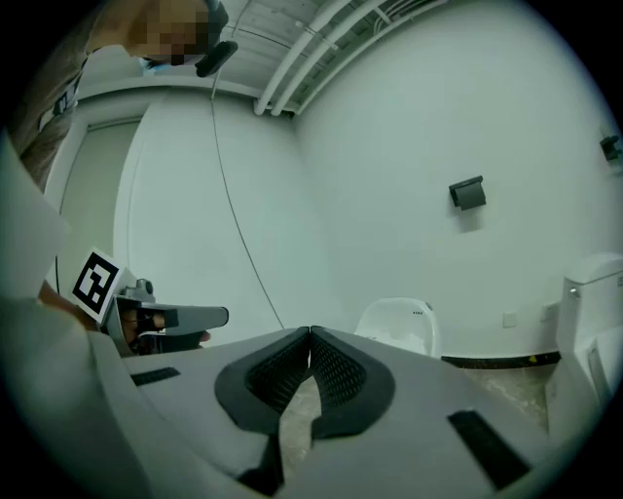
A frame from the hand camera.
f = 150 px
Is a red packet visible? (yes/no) No.
How long would a straight line from the toilet at (x=400, y=326) to pixel (x=375, y=293) be (inches)? Round it. It may not be in the frame, in which case answer none. 17
Is pixel (x=320, y=182) or is pixel (x=232, y=294) the farther one from the camera? pixel (x=320, y=182)
Estimate how far from the lens pixel (x=425, y=321) is. (in inches) Round it. 20
